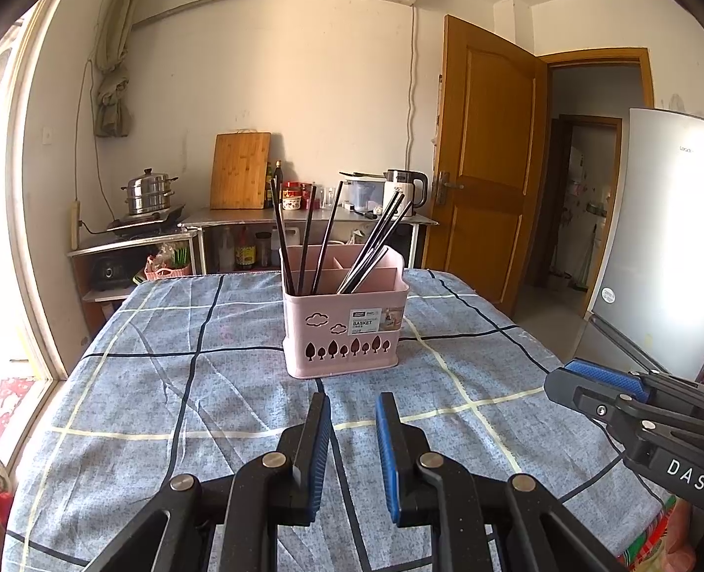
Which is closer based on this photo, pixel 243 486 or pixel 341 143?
pixel 243 486

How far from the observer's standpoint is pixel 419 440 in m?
0.087

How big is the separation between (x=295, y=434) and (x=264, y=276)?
596 millimetres

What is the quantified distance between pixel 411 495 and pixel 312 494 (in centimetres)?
2.7

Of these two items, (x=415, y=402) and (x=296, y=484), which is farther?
(x=415, y=402)

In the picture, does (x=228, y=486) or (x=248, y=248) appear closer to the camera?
(x=228, y=486)

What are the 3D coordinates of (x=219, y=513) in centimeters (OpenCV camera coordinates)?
(-3.4, 5.6, 5.5)

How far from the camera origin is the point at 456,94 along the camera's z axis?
1311mm

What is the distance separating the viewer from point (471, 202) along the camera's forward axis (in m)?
1.567

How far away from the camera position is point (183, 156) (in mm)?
1440

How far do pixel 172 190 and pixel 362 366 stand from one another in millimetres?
1670

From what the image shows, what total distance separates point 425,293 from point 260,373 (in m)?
0.399

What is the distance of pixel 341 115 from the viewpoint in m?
1.576

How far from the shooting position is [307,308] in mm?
331

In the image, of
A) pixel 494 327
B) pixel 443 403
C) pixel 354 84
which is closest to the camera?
pixel 443 403

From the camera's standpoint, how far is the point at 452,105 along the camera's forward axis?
1.330m

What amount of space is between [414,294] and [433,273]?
0.147 m

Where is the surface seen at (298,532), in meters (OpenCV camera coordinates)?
(-0.043, 0.188, 0.175)

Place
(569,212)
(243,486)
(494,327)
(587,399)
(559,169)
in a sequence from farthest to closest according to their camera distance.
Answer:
(569,212) → (559,169) → (494,327) → (587,399) → (243,486)

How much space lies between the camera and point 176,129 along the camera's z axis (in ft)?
4.484

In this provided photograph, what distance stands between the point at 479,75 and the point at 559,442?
69.43 inches

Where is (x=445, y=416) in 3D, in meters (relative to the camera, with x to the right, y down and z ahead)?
(0.105, 0.143, 0.305)

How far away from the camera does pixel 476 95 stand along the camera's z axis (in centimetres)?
132.2
